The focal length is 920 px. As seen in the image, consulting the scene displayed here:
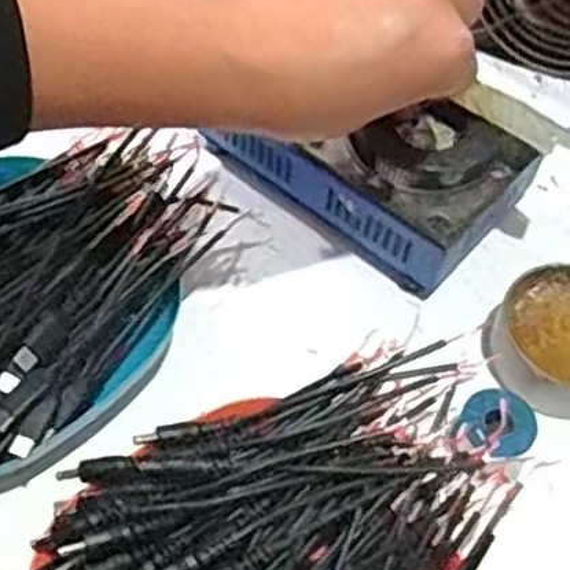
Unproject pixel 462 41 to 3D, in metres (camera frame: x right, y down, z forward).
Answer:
(0.064, -0.088, 0.332)

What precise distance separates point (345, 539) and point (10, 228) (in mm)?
186

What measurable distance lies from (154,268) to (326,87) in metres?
0.113

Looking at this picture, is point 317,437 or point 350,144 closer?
point 317,437

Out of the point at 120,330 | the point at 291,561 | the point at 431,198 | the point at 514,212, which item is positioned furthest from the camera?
the point at 514,212

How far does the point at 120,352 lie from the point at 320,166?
0.126 meters

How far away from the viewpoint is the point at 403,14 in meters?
0.326

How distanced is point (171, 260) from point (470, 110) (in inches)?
5.98

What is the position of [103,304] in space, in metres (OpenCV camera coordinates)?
(-0.073, 0.008, 0.372)

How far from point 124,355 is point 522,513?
0.175 m

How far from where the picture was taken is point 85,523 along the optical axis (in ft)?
1.026

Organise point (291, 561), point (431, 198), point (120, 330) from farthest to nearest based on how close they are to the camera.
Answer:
1. point (431, 198)
2. point (120, 330)
3. point (291, 561)

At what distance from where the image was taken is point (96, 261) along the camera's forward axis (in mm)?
379

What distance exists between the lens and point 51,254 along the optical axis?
37.6 centimetres

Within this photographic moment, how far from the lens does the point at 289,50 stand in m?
0.309

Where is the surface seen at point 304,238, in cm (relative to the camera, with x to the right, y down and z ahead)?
(0.9, -2.3, 44.6)

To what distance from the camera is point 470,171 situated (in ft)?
1.368

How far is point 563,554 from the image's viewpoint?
0.368m

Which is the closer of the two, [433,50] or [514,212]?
[433,50]

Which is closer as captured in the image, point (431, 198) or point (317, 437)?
point (317, 437)

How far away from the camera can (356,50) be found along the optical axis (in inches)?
12.57

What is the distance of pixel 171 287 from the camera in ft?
1.269

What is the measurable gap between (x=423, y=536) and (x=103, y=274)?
0.163 meters
